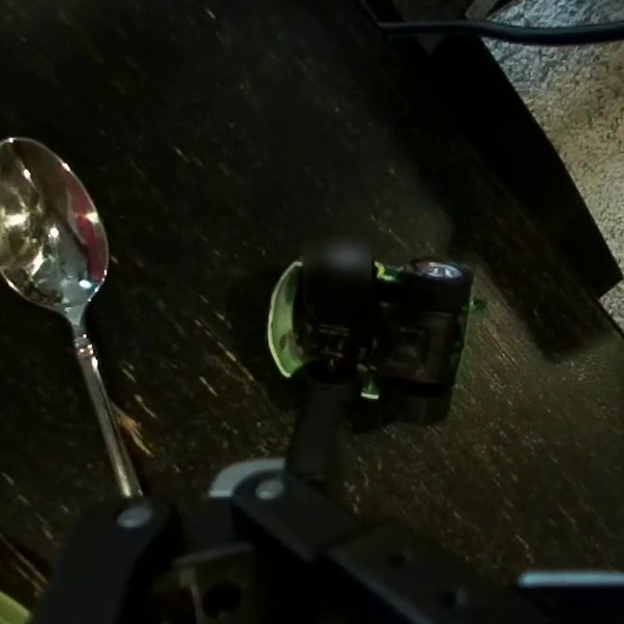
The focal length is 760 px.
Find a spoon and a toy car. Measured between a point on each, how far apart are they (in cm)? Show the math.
Spoon: at (45, 234), depth ≈ 30.1 cm
Toy car: at (366, 317), depth ≈ 30.7 cm
Difference across the image ≈ 13.1 cm
Depth difference = 30.7 - 30.1 = 0.6 cm
Distance = √(difference across the image² + depth difference²) = √(13.1² + 0.6²) = 13.1 cm
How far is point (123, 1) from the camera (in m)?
0.331
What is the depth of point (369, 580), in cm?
8.8
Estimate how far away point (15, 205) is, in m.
0.296
